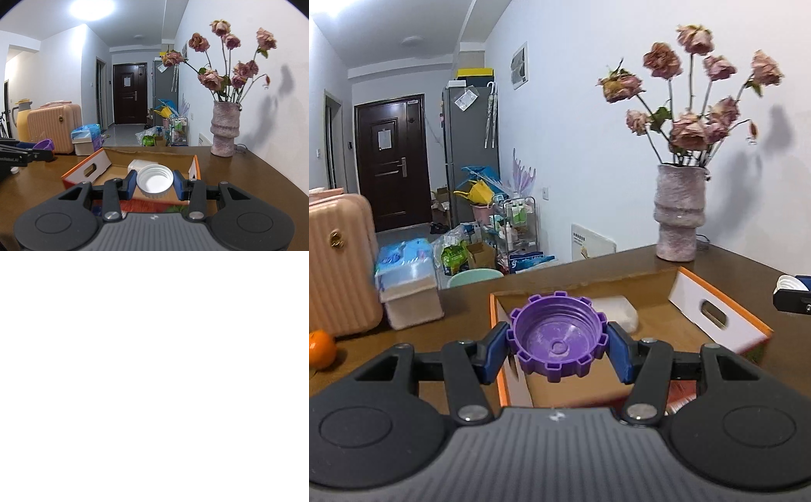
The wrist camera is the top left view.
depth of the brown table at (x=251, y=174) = 43.6 centimetres
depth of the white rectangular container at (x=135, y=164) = 45.0 centimetres
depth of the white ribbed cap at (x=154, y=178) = 13.9 centimetres
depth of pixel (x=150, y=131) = 288.9 centimetres
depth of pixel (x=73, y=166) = 50.3 centimetres
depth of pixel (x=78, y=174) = 35.6 centimetres
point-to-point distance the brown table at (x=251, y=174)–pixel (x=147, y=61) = 483.5 centimetres
